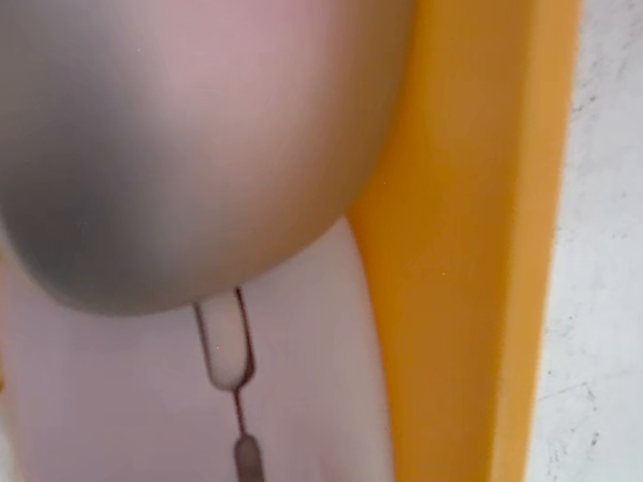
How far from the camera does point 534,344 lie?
0.261ft

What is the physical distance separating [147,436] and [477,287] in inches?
1.75

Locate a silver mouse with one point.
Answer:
(149,25)

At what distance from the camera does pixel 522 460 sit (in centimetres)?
8.3

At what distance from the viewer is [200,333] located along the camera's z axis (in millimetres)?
76

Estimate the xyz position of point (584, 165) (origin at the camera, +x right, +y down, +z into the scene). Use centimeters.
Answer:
(5.9, -1.5, 16.2)

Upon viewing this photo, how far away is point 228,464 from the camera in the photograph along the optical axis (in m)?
0.077

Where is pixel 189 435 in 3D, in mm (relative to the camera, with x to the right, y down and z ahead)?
(-17, 24, 75)

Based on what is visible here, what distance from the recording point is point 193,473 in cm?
7.5

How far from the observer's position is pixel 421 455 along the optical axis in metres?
0.091

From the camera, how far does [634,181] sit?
0.554 ft

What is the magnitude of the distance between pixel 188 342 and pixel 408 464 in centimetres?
4.0

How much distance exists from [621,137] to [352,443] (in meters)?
0.110

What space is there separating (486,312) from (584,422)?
127mm

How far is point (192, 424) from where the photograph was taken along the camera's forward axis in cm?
7.5
